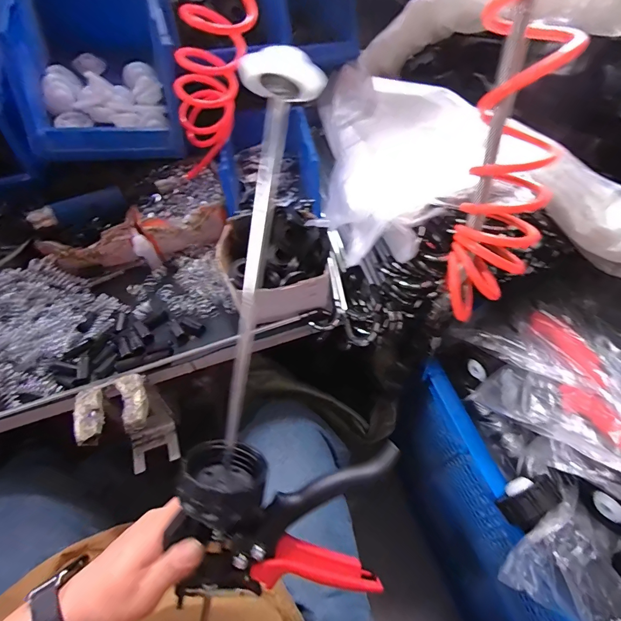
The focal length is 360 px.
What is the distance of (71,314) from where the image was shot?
488 millimetres

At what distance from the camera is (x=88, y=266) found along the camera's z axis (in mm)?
532

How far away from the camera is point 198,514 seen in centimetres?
25.6

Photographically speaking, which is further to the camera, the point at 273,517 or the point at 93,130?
the point at 93,130

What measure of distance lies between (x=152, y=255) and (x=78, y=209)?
124 millimetres

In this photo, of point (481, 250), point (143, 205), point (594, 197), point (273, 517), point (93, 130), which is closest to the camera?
point (273, 517)

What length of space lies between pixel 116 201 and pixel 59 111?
0.15 m

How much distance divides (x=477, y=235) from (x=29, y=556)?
0.64 metres

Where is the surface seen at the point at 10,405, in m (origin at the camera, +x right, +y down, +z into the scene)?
(-0.360, 0.113, 0.427)

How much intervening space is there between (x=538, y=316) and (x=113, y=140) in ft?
2.13

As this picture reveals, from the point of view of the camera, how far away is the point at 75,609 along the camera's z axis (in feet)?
0.90

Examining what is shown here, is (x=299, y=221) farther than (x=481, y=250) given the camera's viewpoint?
Yes

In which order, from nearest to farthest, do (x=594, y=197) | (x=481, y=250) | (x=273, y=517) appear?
(x=273, y=517)
(x=481, y=250)
(x=594, y=197)

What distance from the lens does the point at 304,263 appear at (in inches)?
19.39

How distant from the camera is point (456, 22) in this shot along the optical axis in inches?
20.67

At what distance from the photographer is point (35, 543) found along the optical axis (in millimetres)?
442

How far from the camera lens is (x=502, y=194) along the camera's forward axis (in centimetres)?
38.6

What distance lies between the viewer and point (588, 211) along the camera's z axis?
41.3 centimetres

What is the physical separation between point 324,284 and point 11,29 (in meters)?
0.51

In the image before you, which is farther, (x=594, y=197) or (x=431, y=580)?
(x=431, y=580)

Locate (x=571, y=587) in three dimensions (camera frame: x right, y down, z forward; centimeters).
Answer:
(26.0, 27.6, 35.4)

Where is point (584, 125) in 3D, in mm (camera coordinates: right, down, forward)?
(405, -273, 525)

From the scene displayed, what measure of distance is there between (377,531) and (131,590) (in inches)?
25.02
